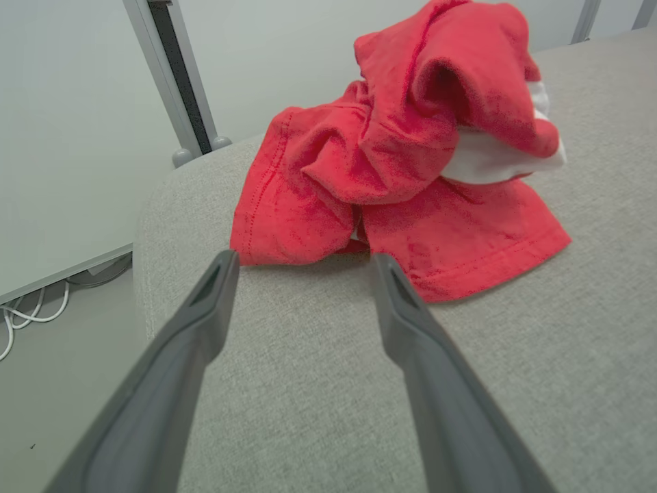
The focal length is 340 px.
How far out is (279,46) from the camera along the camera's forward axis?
59.3cm

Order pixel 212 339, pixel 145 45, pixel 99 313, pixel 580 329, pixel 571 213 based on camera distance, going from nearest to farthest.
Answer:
1. pixel 212 339
2. pixel 580 329
3. pixel 571 213
4. pixel 145 45
5. pixel 99 313

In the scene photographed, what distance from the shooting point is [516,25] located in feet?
0.460

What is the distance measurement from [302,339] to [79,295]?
73.3 cm

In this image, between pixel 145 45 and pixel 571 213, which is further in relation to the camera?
pixel 145 45

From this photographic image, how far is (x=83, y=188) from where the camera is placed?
0.569 meters

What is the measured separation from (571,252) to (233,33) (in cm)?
57.9

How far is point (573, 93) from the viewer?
364 mm

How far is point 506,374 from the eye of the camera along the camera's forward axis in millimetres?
168

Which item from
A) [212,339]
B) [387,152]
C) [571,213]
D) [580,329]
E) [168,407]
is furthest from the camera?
[571,213]

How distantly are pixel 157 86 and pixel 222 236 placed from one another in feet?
1.406

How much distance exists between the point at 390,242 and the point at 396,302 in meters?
0.096

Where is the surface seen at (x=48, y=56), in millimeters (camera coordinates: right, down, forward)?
(-402, -273, 437)

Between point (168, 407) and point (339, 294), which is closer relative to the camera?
point (168, 407)

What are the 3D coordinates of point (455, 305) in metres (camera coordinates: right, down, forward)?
(0.072, 0.033, 0.195)

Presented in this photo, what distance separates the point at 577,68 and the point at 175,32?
57.0 cm

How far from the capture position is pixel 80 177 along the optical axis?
555 mm

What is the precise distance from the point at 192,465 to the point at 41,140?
582 mm

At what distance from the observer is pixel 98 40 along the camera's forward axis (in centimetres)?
45.9

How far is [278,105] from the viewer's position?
666 millimetres

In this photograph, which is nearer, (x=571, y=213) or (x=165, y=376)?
(x=165, y=376)

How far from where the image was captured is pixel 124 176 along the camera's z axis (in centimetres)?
59.4

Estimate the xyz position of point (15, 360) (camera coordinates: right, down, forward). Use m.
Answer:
(-0.605, 0.221, 0.590)
